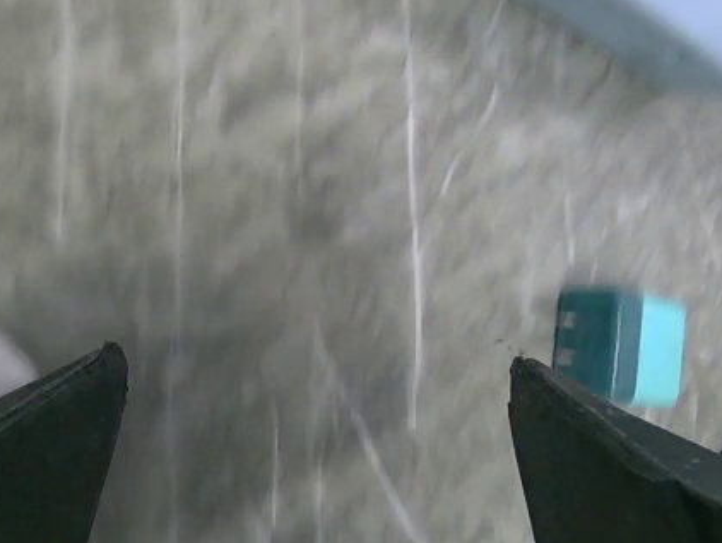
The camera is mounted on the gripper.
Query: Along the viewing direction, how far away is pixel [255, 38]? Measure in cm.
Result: 18.6 cm
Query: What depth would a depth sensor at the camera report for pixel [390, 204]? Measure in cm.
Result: 21.1 cm
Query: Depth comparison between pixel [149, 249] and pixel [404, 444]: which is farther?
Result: Pixel [404, 444]
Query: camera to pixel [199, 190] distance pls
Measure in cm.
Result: 17.5 cm
